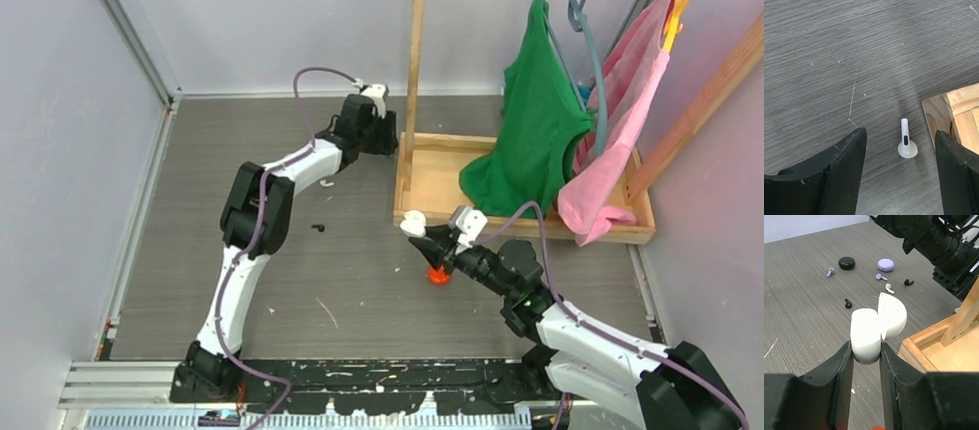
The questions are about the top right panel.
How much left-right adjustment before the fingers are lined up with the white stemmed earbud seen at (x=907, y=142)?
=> 6 mm to the right
